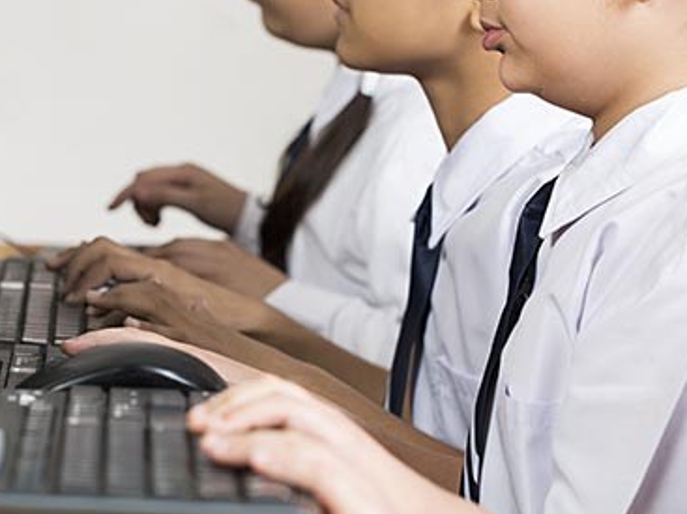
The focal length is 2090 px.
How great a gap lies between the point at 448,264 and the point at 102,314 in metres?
0.32

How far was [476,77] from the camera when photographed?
205 centimetres

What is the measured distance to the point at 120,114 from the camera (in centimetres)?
351

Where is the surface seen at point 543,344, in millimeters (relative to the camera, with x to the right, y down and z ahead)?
(137, 60, 1437)

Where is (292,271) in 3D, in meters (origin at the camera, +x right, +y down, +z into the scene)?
(-0.06, 0.02, 2.58)

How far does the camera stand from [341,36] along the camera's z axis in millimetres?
2131

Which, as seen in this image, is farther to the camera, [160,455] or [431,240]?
[431,240]

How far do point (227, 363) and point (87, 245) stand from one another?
68 cm

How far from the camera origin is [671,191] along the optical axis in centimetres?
140

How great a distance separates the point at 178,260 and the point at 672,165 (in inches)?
39.2

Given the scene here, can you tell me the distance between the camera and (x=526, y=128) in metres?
1.97

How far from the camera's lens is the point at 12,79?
3.49m

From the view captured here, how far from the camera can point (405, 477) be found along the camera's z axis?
1.10 metres

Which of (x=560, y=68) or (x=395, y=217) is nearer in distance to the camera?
(x=560, y=68)

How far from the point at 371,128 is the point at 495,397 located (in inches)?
42.2

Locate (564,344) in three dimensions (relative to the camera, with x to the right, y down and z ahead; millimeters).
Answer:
(150, 60, 1430)

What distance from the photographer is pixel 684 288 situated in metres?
1.34

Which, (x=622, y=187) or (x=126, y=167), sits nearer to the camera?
(x=622, y=187)

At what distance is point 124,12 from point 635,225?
85.0 inches

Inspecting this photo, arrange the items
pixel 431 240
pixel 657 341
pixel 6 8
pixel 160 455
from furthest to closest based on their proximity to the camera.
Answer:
1. pixel 6 8
2. pixel 431 240
3. pixel 657 341
4. pixel 160 455

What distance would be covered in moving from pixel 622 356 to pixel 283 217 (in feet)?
4.18

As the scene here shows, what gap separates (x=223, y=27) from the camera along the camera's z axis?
3.46m

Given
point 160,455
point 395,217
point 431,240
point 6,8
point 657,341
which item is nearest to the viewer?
point 160,455
